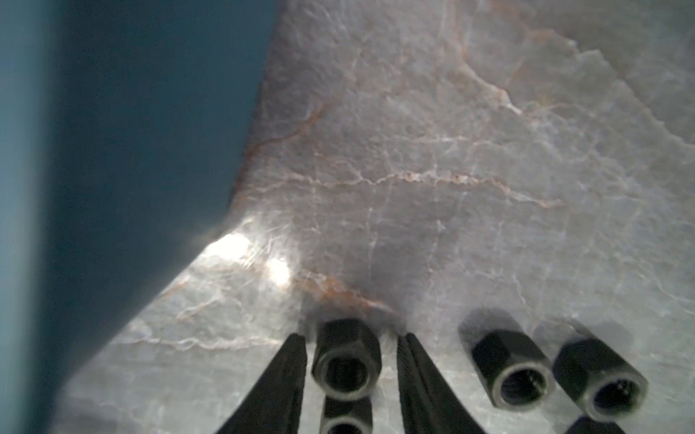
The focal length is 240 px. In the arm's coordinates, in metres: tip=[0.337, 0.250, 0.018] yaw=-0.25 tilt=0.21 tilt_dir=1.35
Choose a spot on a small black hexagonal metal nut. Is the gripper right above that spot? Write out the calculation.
Small black hexagonal metal nut: at (346, 369)
Spot straight below the gripper: (349, 350)
Offset right in the image: about -0.001 m
Offset up in the image: about -0.004 m
Image right, in the arm's axes = (cos(yaw), sin(yaw)) = (cos(-0.25), sin(-0.25)) = (0.969, -0.247)
Image up, in the arm's axes = (-sin(yaw), cos(yaw)) = (0.247, 0.969)
Move = offset right * image right + offset up * image up = -0.001 * (0.969, -0.247) + (-0.004) * (0.247, 0.969) = (-0.002, -0.004) m
Goal = tip + move = (0.337, 0.250) + (-0.002, -0.004) = (0.335, 0.246) m
Distance to move = sqrt((-0.002)^2 + (-0.004)^2) = 0.004 m
Lined up (within 0.02 m)? 0.004 < 0.02, so yes
